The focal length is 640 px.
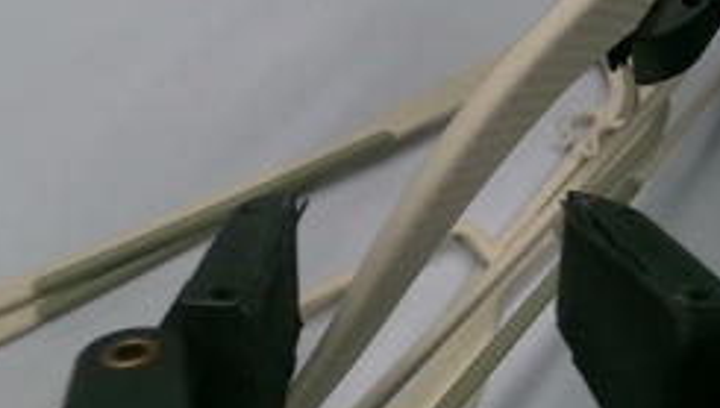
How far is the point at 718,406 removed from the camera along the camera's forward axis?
0.230ft

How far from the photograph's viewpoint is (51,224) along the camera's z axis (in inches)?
9.84

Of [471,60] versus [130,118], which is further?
[471,60]

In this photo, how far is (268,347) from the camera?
0.09m

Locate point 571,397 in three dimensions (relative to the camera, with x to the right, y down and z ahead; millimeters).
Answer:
(70, 65, 211)

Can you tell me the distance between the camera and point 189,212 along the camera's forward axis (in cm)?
25.2

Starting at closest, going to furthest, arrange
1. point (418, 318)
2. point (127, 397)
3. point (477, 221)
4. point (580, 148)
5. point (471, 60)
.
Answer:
point (127, 397) < point (418, 318) < point (477, 221) < point (580, 148) < point (471, 60)

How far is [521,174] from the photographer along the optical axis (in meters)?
0.27

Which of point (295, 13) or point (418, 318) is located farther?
point (295, 13)

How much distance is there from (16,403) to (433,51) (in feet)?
0.77

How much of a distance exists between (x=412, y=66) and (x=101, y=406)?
268 millimetres

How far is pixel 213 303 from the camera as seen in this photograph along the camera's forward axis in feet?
0.25

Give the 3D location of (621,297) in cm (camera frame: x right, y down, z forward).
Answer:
(3.3, 1.2, 8.0)

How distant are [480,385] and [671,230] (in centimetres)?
10.8

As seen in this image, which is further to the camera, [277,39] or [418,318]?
[277,39]

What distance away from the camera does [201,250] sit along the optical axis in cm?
24.4

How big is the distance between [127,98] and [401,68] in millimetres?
130

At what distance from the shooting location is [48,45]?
1.039 ft

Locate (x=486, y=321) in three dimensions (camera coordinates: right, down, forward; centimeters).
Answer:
(4.5, 4.2, 22.6)

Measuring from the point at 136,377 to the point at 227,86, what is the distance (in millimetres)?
246

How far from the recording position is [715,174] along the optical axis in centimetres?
27.2

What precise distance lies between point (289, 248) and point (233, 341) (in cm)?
2.4

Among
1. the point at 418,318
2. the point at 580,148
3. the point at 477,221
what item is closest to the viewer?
the point at 418,318
